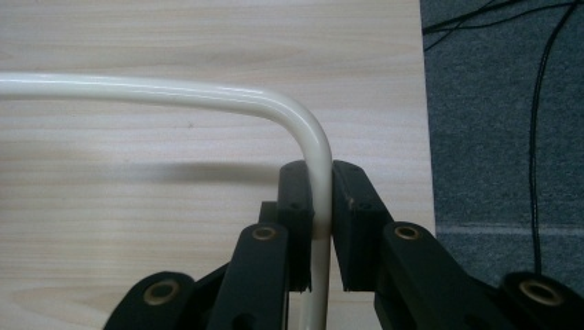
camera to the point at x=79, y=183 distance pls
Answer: approx. 20.7 centimeters
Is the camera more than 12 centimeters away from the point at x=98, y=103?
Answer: yes
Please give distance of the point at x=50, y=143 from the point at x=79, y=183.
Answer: approx. 3.9 centimeters
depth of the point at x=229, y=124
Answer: approx. 20.3 centimeters
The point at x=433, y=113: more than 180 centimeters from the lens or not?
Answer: no
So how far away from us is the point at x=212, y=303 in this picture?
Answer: approx. 6.4 centimeters
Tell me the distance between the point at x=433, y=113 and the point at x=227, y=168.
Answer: approx. 78.5 centimeters
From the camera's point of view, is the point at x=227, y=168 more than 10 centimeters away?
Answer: yes
